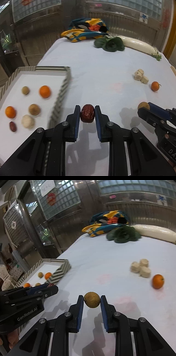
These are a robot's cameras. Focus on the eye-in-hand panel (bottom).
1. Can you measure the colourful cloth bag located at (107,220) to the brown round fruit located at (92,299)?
58.5 cm
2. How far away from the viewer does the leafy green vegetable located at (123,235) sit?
36.5 cm
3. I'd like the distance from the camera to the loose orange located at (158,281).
13.4 cm
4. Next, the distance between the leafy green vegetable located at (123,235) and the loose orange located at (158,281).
29.7 cm
